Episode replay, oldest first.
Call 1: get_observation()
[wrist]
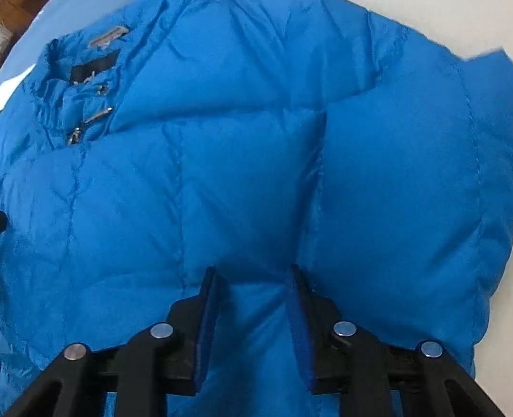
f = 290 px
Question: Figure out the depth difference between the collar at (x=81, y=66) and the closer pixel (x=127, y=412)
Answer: About 14.8cm

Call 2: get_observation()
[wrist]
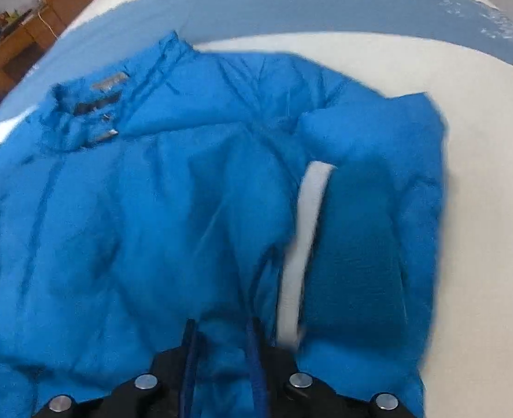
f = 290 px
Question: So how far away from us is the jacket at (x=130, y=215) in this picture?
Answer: About 12.8cm

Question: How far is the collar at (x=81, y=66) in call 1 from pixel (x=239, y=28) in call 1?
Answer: About 15.0cm

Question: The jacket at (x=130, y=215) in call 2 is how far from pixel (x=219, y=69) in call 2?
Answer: About 14.1cm

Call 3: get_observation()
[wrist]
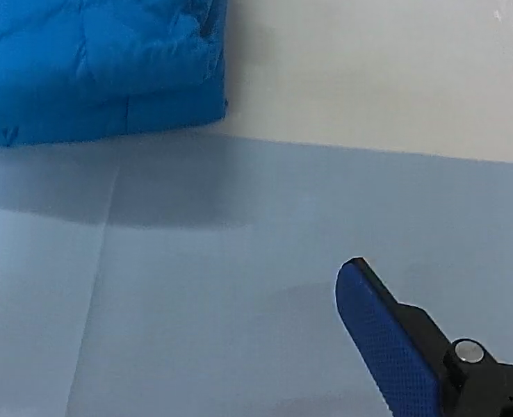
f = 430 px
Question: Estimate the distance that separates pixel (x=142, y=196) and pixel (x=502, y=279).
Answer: About 32.2cm

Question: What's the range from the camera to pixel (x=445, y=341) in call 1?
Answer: About 8.1cm

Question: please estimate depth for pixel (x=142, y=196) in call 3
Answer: About 32.2cm

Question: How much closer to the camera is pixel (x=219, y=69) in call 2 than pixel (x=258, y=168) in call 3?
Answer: 13.3cm

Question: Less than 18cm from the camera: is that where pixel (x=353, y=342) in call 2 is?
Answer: Yes

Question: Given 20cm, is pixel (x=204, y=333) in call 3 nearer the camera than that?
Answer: No

